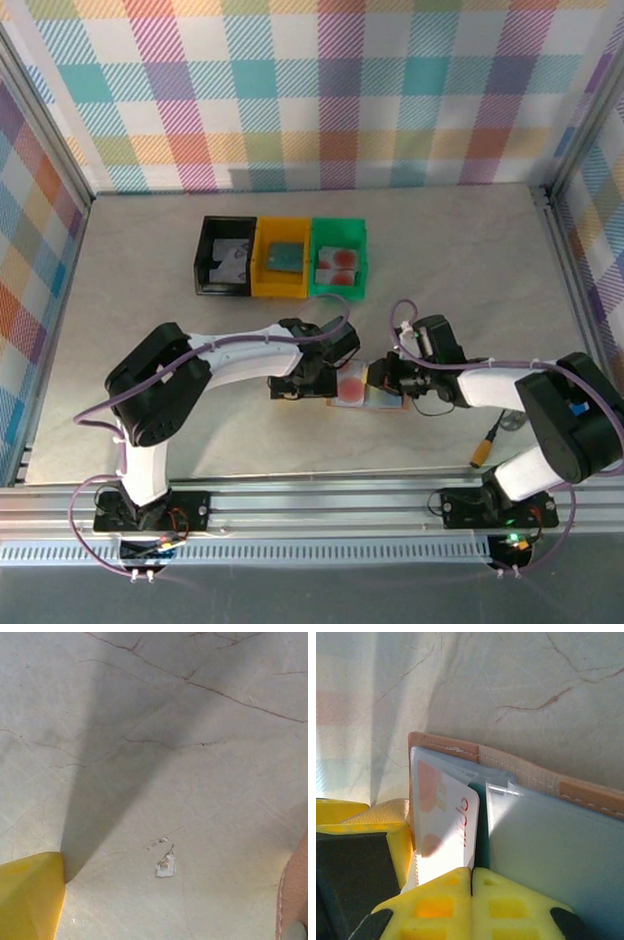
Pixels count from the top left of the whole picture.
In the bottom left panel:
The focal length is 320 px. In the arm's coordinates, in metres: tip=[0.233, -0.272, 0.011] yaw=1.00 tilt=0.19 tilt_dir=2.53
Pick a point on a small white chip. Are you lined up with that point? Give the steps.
Small white chip: at (165, 866)
Where the gripper would land: (186, 867)
Offset right in the picture: about -0.006 m
Offset up in the picture: about 0.001 m
Picture right, in the arm's axes = (cos(yaw), sin(yaw)) = (cos(1.00), sin(1.00)) = (0.540, 0.841)
Picture up, in the arm's axes = (-sin(yaw), cos(yaw)) = (-0.841, 0.540)
Move = offset right * picture right + offset up * picture up = -0.006 * (0.540, 0.841) + 0.001 * (-0.841, 0.540) = (-0.004, -0.005) m
Target = tip + move = (0.233, -0.272) + (-0.004, -0.005) = (0.229, -0.277) m
Distance to move = sqrt((-0.004)^2 + (-0.005)^2) = 0.006 m
Lined up (within 0.02 m)? 0.006 < 0.02, so yes
